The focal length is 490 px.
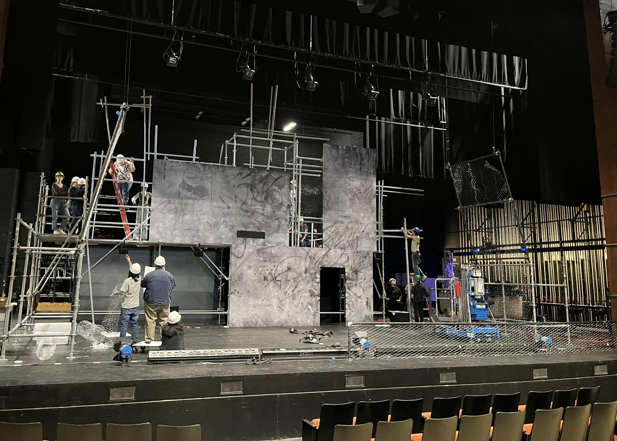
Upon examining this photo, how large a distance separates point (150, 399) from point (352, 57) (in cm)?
892

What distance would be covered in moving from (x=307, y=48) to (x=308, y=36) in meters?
0.27

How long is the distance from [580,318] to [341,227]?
349 inches

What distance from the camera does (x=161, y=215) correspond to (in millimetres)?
12844

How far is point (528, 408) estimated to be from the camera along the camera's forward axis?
5.39m

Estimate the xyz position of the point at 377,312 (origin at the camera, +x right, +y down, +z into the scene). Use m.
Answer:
(2.16, 2.86, 15.12)

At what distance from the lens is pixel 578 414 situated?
475cm

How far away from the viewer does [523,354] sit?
27.8 ft

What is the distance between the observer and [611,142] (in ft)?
34.6

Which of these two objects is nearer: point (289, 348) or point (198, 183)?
point (289, 348)

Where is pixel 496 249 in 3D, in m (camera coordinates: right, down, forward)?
(4.95, 0.76, 12.77)

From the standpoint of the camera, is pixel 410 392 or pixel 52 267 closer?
pixel 410 392

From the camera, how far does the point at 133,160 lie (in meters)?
14.3

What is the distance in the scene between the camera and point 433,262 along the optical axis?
23.1 meters

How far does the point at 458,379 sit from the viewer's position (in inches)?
278

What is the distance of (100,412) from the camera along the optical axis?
5.58 m

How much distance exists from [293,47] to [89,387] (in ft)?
27.5

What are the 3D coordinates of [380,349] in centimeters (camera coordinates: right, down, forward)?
(115, 208, 784)

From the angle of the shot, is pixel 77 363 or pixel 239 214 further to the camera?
pixel 239 214

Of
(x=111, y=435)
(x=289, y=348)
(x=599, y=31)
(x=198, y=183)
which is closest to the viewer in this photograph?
(x=111, y=435)

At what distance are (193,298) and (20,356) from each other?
20.9 feet

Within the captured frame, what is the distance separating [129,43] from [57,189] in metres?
4.09

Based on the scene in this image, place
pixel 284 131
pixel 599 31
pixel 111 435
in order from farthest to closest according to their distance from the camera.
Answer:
pixel 284 131, pixel 599 31, pixel 111 435
